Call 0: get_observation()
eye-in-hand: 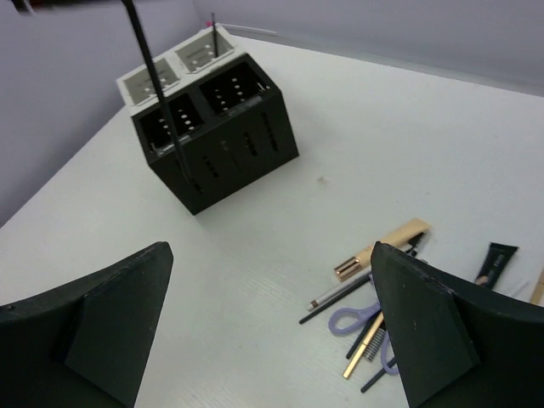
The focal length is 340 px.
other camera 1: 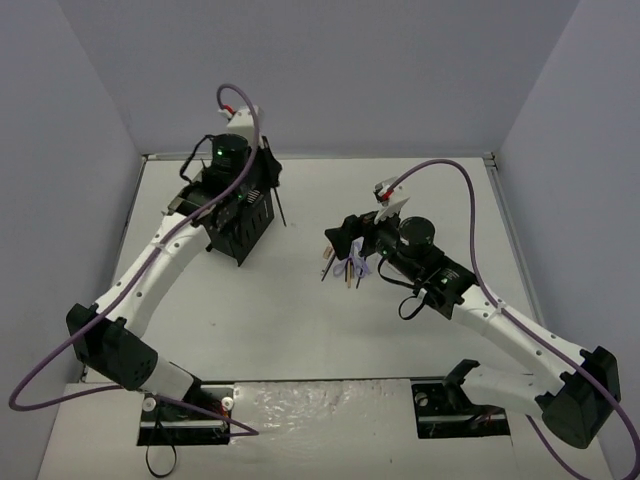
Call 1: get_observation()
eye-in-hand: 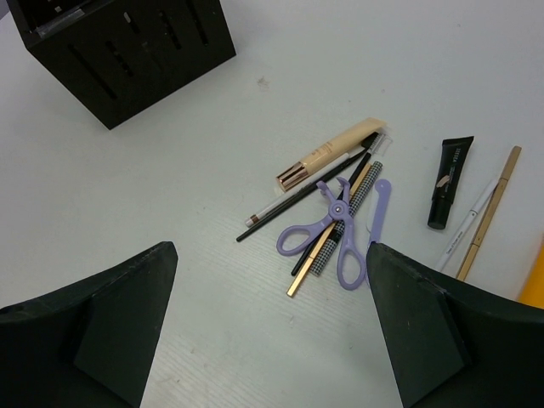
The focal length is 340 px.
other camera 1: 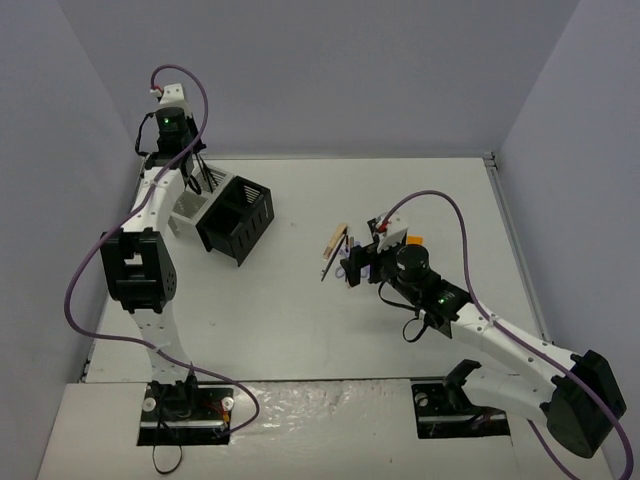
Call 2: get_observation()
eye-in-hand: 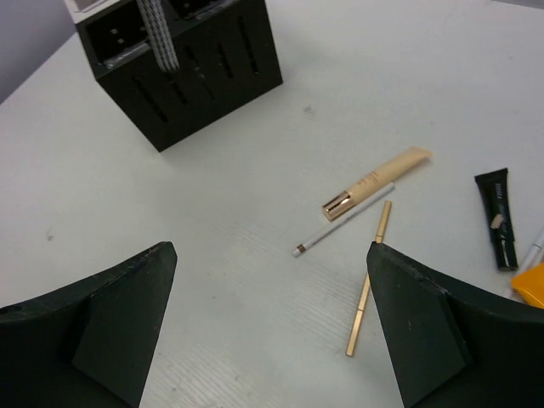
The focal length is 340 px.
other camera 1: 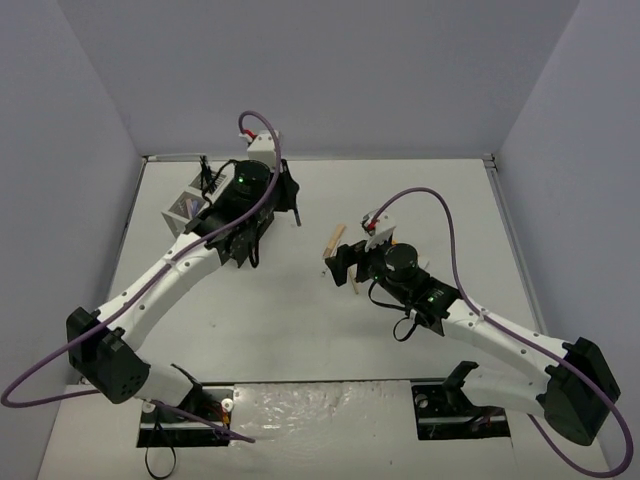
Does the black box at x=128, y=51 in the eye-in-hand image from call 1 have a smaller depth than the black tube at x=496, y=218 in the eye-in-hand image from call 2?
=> No.
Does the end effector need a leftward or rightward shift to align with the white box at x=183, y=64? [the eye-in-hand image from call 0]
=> Left.
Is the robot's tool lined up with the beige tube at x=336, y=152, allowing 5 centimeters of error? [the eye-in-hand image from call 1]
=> No.
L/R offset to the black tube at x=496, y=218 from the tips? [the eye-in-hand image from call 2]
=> 20 centimeters right.
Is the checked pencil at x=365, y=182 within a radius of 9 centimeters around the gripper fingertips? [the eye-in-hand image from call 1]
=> No.
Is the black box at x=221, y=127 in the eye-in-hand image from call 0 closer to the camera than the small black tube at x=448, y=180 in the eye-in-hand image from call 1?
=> No.
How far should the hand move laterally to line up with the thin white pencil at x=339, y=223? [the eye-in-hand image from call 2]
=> 7 centimeters right.
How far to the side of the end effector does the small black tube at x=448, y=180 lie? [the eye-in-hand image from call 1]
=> 16 centimeters right.
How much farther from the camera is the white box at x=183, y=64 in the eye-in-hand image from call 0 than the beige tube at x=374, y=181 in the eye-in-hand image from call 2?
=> 16 centimeters.
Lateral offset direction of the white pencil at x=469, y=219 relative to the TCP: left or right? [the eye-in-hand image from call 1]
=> Right.
